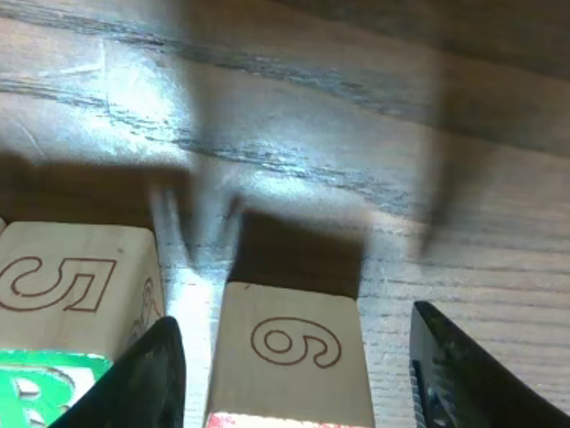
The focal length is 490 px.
From the fingertips, the distance to the pale wooden cube at (x=288, y=384) comes to 0.8 centimeters.
